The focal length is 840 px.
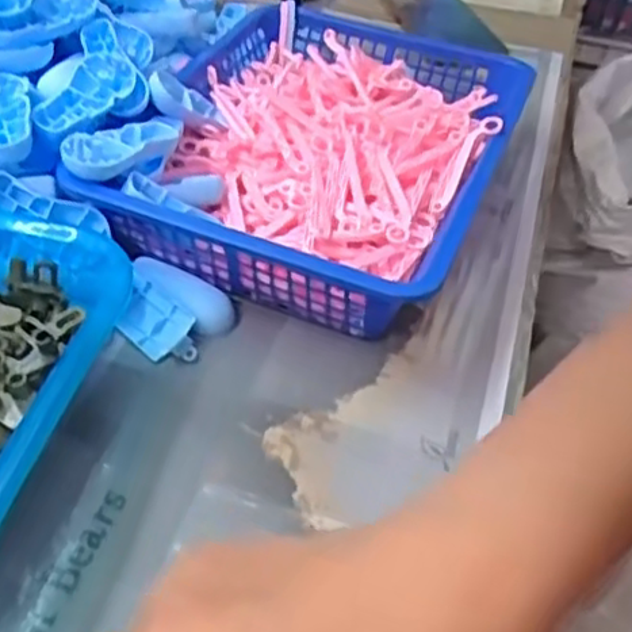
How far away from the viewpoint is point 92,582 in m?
0.340

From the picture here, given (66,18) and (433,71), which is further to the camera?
(433,71)

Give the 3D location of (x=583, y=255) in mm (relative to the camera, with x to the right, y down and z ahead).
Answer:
(392, -91, 1253)

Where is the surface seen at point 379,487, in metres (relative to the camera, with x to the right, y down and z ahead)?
(0.028, 0.077, 0.389)

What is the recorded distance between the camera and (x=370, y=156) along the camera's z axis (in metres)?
0.502

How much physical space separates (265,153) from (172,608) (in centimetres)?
34.7

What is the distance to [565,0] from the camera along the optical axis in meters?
0.864

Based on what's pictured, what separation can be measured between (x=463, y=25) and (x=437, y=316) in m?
0.403

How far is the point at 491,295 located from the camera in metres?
0.493

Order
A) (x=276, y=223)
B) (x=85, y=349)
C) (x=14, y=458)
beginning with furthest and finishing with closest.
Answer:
(x=276, y=223), (x=85, y=349), (x=14, y=458)

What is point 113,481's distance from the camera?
0.374 metres

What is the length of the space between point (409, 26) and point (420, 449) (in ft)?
1.637

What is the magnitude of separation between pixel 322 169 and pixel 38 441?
243 millimetres

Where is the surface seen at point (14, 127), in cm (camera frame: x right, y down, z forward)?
(-16.1, -10.0, 43.4)

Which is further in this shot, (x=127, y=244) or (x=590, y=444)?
(x=127, y=244)

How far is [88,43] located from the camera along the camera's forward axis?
0.502 metres

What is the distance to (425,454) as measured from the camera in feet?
1.330

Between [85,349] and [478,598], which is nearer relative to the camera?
[478,598]

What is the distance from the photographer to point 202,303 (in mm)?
451

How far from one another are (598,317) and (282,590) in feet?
3.502

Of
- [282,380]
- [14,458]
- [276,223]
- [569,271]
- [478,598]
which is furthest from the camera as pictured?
[569,271]

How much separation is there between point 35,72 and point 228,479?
27.7 cm

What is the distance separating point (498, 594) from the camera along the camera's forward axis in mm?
212
